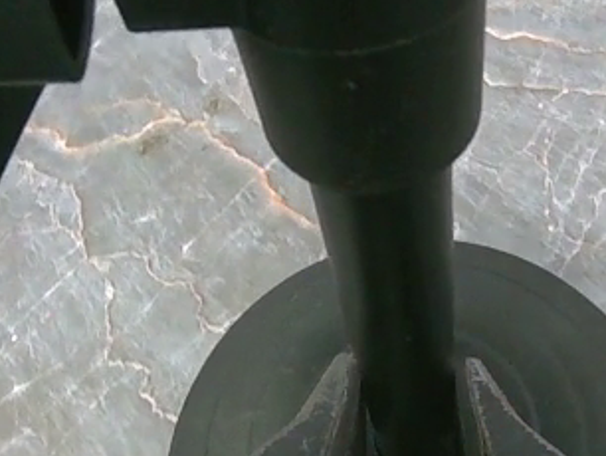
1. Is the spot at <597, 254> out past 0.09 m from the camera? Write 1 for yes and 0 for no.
1
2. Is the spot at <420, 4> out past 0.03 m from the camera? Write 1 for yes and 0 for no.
1
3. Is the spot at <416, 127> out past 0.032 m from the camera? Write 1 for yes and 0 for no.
1
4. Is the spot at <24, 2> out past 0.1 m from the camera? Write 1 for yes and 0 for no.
0
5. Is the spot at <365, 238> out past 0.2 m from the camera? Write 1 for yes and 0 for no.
0
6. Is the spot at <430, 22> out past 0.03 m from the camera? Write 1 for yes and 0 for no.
1
